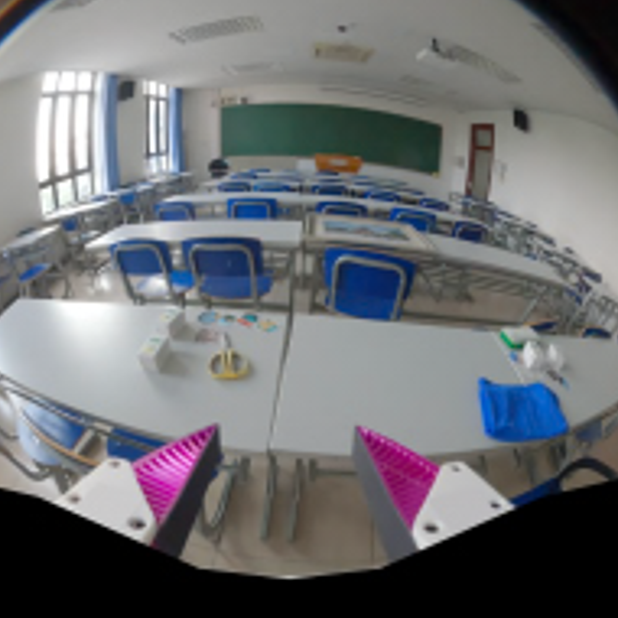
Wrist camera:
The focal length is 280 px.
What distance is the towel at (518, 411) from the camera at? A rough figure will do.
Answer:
0.46 meters
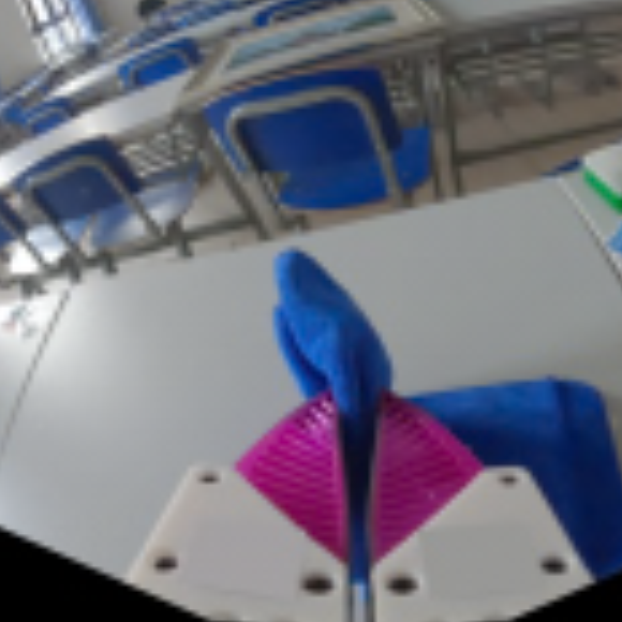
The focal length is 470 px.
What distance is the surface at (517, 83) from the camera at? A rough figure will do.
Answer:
2.12 meters
